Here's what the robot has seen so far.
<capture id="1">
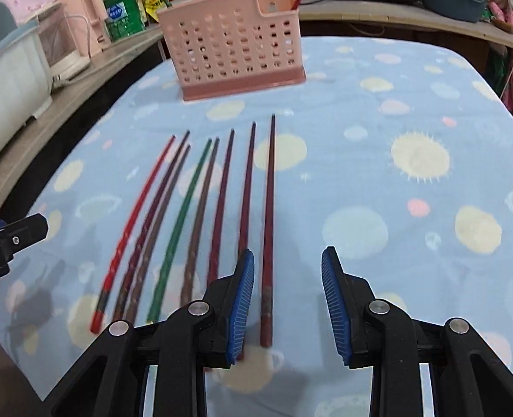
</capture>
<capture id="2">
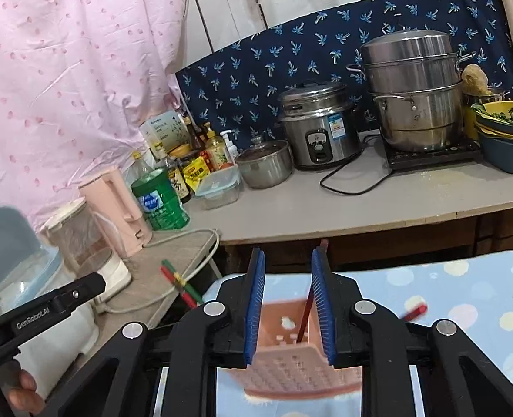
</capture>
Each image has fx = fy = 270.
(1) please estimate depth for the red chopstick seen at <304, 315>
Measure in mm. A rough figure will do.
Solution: 283 millimeters
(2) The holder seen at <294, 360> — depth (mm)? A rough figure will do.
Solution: 246 millimeters
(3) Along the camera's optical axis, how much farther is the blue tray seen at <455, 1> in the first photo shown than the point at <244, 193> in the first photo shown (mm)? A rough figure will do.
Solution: 177 millimeters
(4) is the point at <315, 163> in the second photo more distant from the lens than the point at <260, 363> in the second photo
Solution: yes
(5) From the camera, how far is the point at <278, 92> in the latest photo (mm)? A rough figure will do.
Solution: 1026 millimeters
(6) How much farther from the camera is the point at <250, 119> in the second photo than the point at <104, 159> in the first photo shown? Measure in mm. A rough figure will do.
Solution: 826 millimeters
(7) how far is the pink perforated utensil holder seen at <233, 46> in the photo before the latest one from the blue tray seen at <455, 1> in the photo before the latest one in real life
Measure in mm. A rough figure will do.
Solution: 672 millimeters
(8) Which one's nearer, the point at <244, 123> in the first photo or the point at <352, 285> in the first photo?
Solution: the point at <352, 285> in the first photo
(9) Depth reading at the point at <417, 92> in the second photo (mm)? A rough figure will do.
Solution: 524 millimeters
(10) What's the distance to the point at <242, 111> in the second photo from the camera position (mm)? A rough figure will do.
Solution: 1146 millimeters
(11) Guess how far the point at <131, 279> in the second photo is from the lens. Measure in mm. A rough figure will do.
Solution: 591 millimeters
